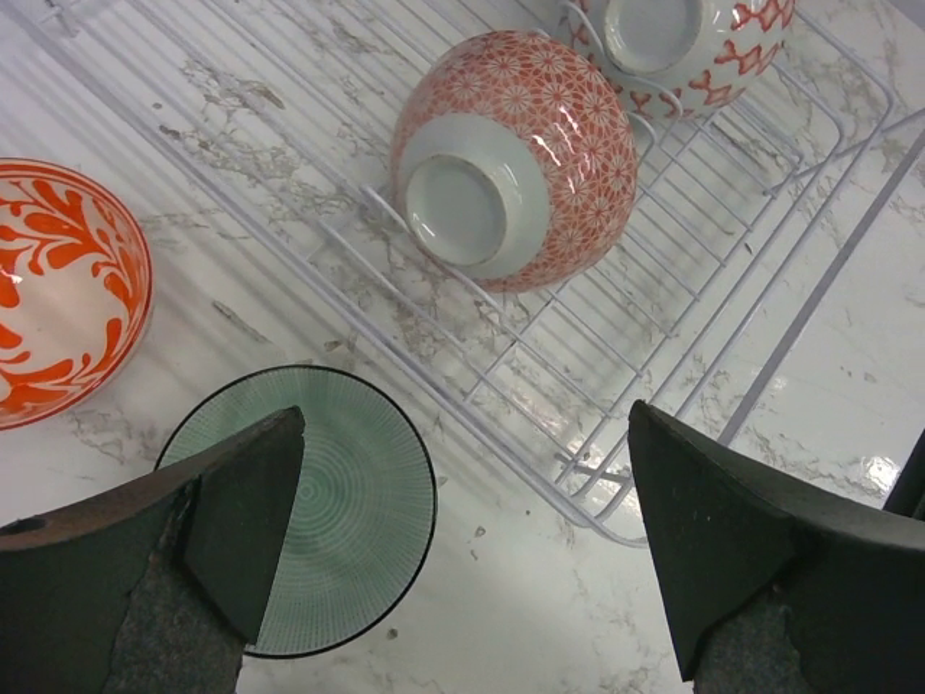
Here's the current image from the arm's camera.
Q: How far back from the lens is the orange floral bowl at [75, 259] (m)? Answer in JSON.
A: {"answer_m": 0.269}
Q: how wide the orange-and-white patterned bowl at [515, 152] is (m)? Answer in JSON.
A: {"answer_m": 0.105}
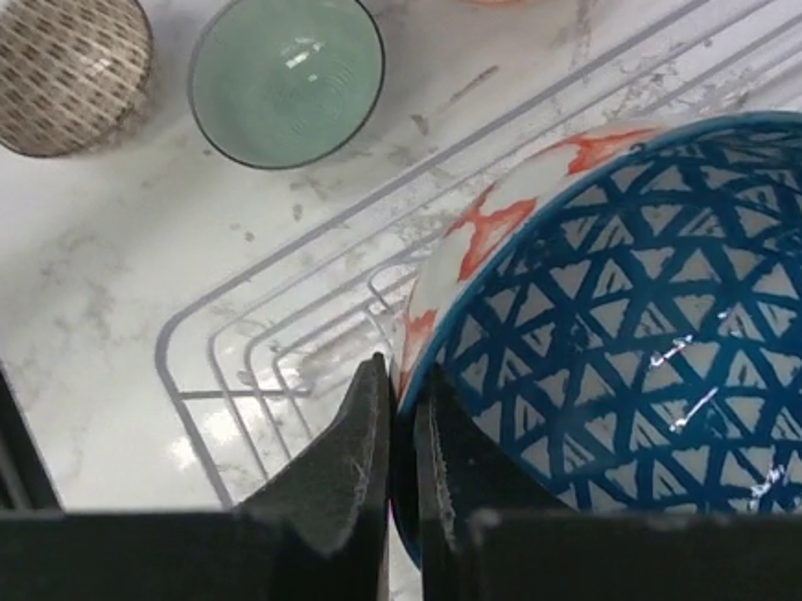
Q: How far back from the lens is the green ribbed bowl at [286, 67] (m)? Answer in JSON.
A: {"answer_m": 0.438}
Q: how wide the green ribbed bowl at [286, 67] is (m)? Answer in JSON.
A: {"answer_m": 0.112}
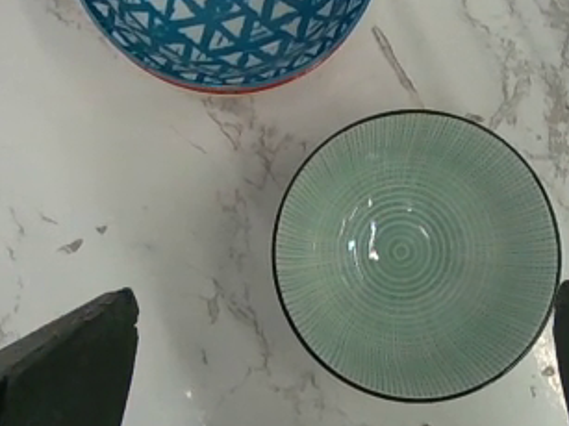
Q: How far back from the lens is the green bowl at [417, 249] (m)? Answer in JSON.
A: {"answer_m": 0.325}
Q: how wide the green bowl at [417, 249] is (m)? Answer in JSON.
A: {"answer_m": 0.112}
